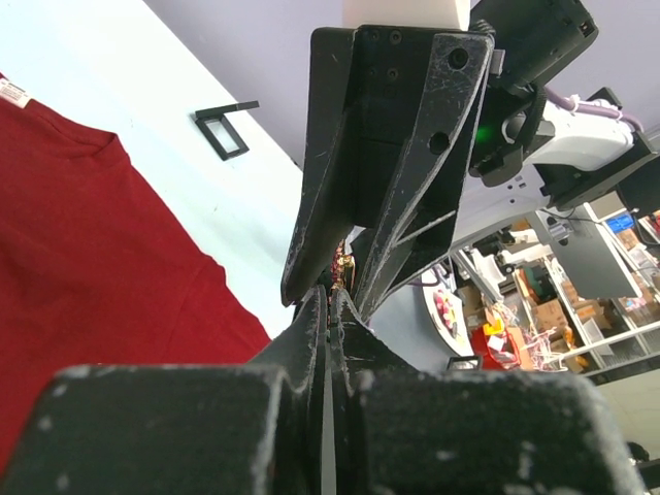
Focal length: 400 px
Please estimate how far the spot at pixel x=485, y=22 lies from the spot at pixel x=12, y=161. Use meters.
0.375 meters

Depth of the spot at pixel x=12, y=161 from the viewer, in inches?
13.2 inches

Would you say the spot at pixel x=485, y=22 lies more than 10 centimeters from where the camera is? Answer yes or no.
yes

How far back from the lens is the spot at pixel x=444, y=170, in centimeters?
18.7 centimeters

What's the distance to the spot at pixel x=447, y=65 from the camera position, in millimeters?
164 millimeters

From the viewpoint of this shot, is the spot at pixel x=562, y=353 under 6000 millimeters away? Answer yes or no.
yes

